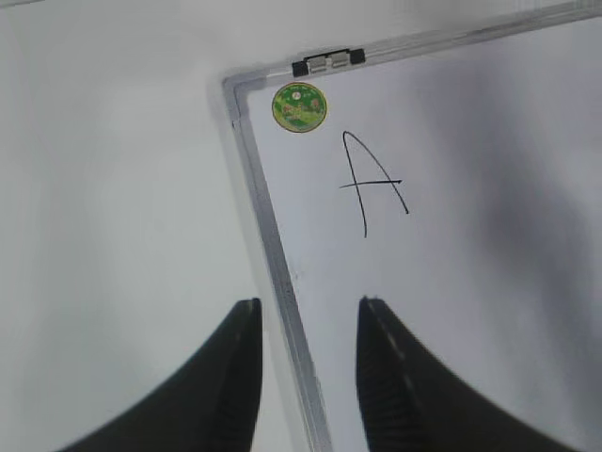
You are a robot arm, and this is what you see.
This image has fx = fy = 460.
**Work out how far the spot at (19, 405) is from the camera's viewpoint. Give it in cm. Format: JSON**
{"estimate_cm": 40.5}

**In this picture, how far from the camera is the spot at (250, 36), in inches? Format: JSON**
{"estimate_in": 19.4}

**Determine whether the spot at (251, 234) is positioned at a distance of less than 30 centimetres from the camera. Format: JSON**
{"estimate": false}

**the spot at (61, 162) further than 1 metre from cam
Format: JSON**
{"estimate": false}

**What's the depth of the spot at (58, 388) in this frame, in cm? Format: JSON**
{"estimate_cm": 41.0}

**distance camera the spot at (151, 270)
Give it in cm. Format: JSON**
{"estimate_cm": 43.7}

